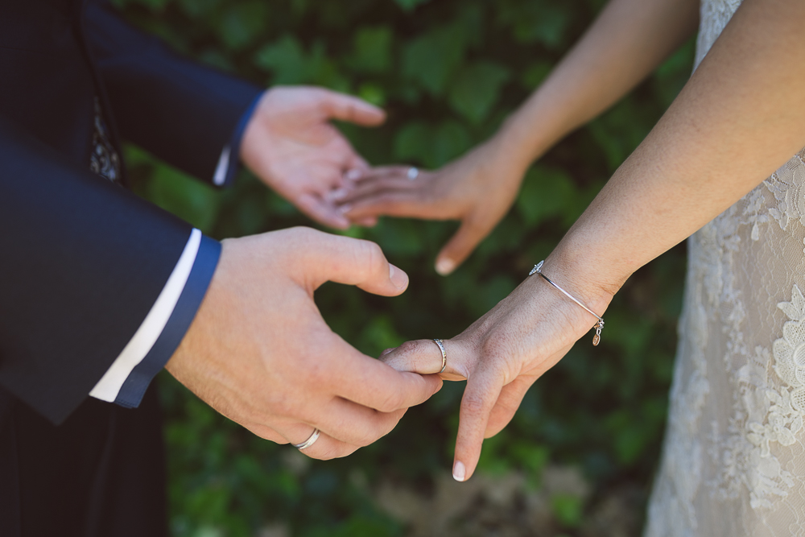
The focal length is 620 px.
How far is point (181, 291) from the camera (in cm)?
32.2
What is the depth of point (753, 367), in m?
0.384
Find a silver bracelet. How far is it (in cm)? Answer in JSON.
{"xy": [570, 296], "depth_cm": 37.1}
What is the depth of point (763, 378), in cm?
37.5
